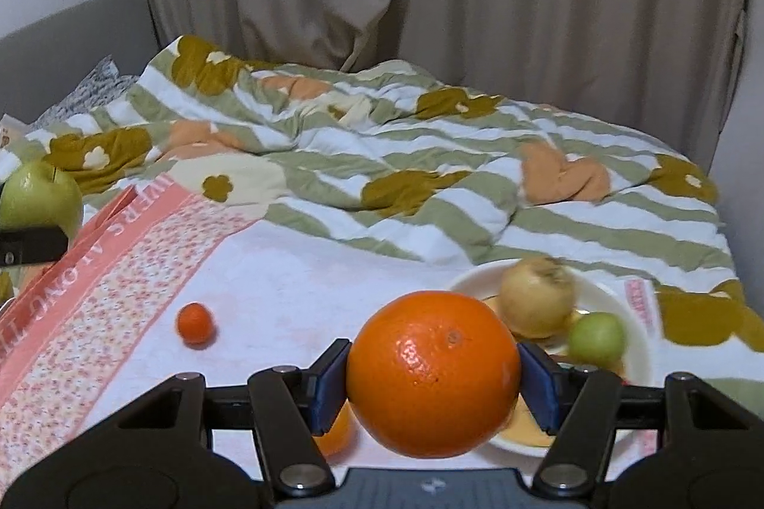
> Can you see whether the orange or the bowl is farther from the camera?
bowl
> Teleop here, how wide is the orange so I can set the jaws (centimetres)? Roughly is fine. Just the number.
5
> The small mandarin is how far from the camera (centimetres)? Roughly is fine. Just the number.
35
